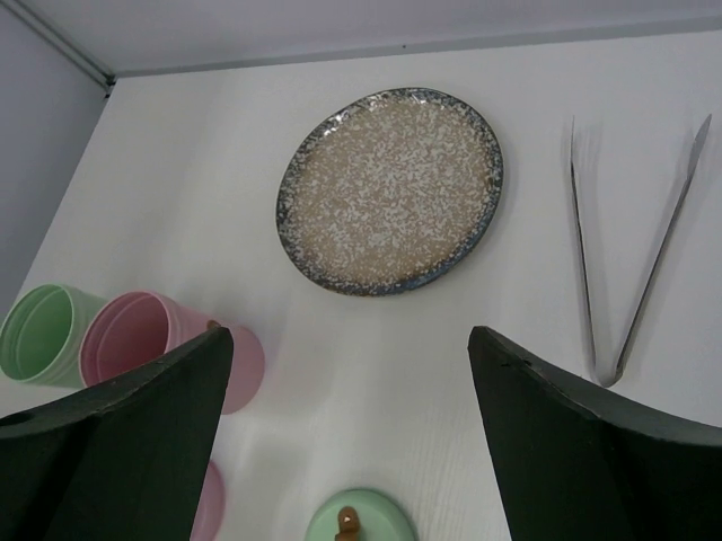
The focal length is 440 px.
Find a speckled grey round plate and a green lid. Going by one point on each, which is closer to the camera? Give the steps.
Speckled grey round plate: pixel (389, 194), depth ≈ 52.4 cm
Green lid: pixel (385, 523), depth ≈ 39.4 cm
Compare the depths: 39.4 < 52.4
Answer: green lid
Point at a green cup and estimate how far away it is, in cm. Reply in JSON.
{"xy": [46, 324], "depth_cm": 49.7}
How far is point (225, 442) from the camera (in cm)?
49.8
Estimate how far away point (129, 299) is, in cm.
42.6
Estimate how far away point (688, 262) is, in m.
0.397
